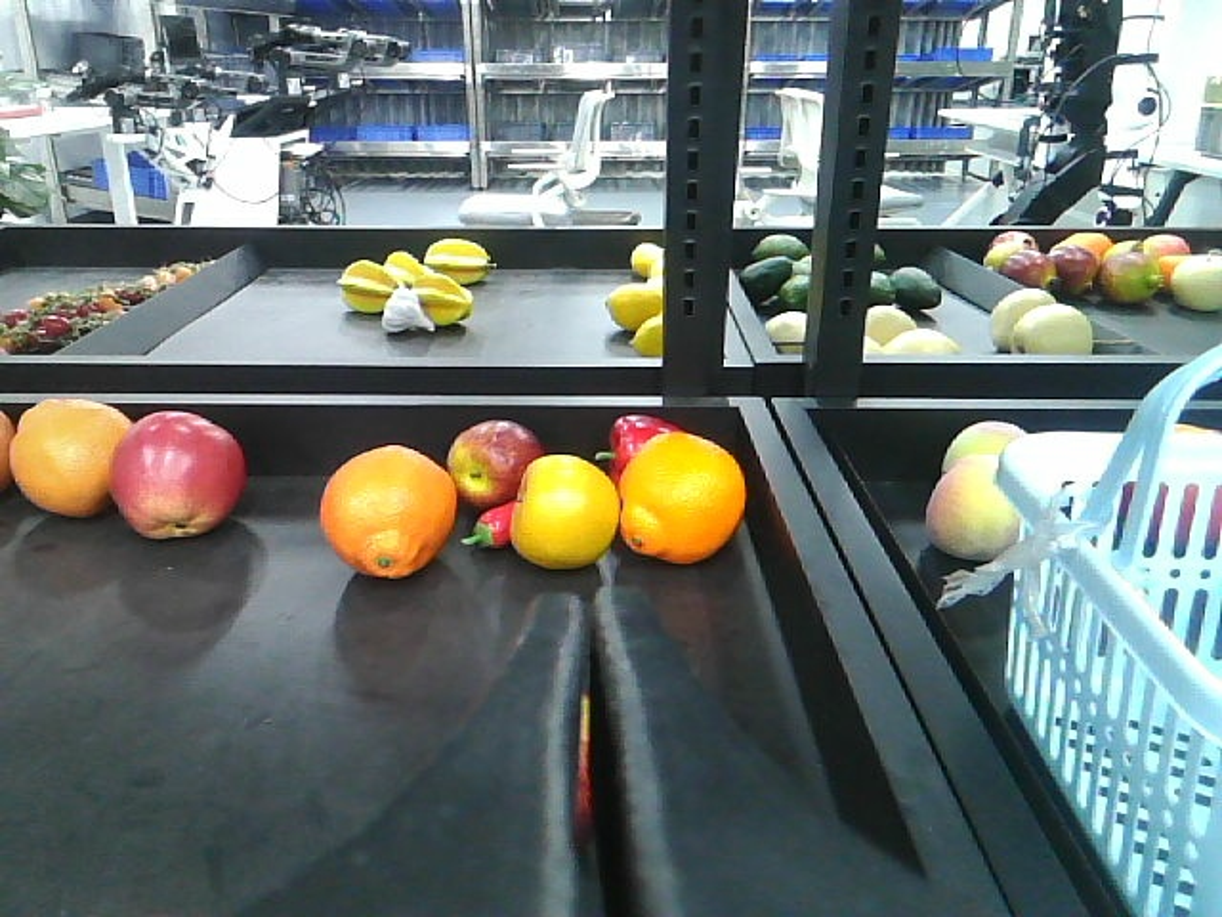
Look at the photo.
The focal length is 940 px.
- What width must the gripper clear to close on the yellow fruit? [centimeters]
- That'd be about 7.4 centimeters.
